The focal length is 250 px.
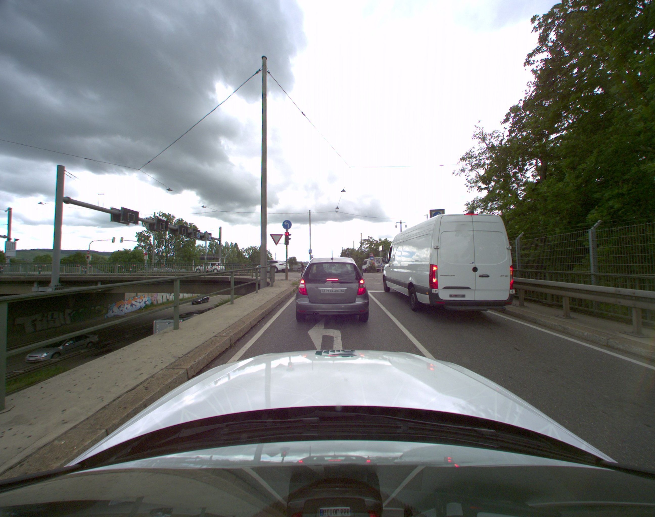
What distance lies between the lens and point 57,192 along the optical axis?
17132mm

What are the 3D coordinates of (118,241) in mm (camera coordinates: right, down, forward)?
(-39292, -2901, 45162)

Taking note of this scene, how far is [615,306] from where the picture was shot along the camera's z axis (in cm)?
530

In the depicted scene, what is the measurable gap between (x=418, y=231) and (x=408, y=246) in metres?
0.90

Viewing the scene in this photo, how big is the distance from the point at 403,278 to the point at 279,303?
166 inches

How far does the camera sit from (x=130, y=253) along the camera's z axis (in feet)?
197

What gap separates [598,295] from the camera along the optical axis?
4.86 m

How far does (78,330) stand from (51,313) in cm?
345

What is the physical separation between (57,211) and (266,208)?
54.6ft

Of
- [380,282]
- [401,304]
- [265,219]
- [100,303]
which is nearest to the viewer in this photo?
[401,304]

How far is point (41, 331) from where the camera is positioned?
2831 cm

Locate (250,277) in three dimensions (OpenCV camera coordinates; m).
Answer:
(-6.11, 1.46, 18.29)

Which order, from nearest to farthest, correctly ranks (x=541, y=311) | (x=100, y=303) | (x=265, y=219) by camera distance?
(x=541, y=311) → (x=265, y=219) → (x=100, y=303)

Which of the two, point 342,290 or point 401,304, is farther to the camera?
point 401,304

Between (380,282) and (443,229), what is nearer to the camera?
(443,229)

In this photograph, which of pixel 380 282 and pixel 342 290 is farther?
pixel 380 282

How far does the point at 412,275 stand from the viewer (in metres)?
7.12

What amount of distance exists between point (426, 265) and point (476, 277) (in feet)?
3.62

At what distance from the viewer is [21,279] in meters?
17.2

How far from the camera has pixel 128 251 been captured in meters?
60.5

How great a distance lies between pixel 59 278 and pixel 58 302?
790 inches

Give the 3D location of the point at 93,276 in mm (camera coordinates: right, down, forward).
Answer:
(-19230, 1528, 19764)

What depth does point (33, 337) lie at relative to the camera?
1072 inches
